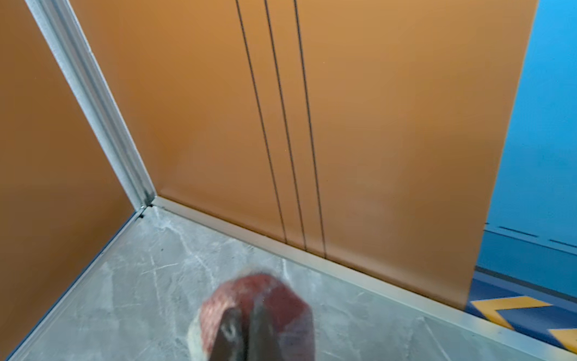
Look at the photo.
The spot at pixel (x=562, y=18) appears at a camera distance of two hundred eighty-six millimetres.
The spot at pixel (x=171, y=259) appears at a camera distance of six hundred sixty millimetres.
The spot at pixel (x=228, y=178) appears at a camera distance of six hundred thirty-two millimetres.
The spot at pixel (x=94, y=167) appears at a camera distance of six hundred seventy-nine millimetres.
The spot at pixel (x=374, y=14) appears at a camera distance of three hundred thirty-eight millimetres.
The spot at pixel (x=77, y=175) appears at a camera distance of six hundred forty-seven millimetres.
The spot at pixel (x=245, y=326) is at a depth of ninety millimetres.
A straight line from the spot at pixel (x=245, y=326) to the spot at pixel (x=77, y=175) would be six hundred seventy-seven millimetres long.
